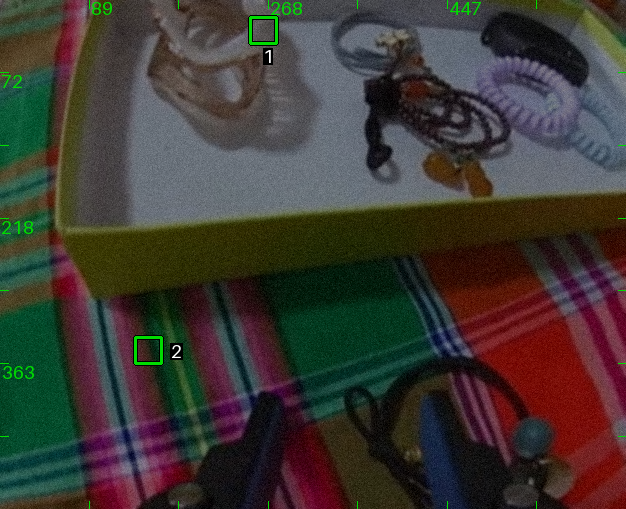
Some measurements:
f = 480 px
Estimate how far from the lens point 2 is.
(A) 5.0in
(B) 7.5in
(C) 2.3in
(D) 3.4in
A

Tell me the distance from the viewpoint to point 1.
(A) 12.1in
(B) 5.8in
B

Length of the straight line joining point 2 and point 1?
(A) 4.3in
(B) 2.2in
A

